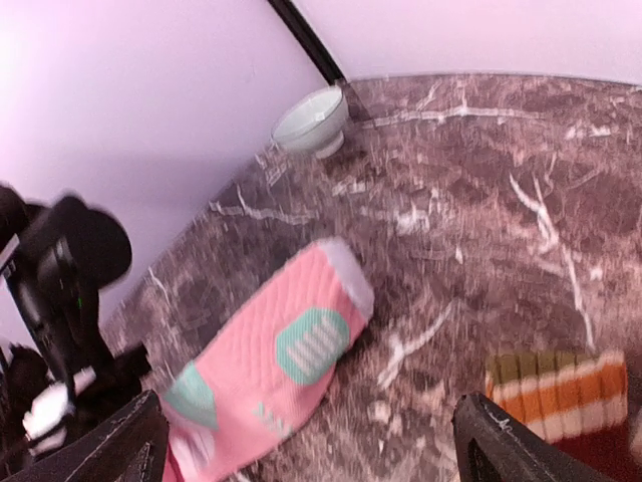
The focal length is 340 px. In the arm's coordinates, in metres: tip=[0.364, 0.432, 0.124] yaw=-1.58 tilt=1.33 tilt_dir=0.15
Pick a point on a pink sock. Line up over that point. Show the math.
Pink sock: at (257, 384)
Going straight down, the gripper lands at: (425, 461)
Gap right in the picture ≈ -0.091 m
Gap up in the picture ≈ 0.059 m
Picture right, in the arm's axes = (cos(yaw), sin(yaw)) = (cos(-1.58), sin(-1.58)) = (-0.009, -1.000)
Picture up, in the arm's axes = (-sin(yaw), cos(yaw)) = (1.000, -0.009)
Move = gap right × picture right + gap up × picture up = -0.091 × (-0.009, -1.000) + 0.059 × (1.000, -0.009) = (0.060, 0.090) m
Goal = tip + move = (0.364, 0.432) + (0.060, 0.090) = (0.424, 0.522) m
Distance to move = √(0.060² + 0.090²) = 0.108 m
Lined up to begin with (within 0.02 m)? 0.108 ≥ 0.02, so no
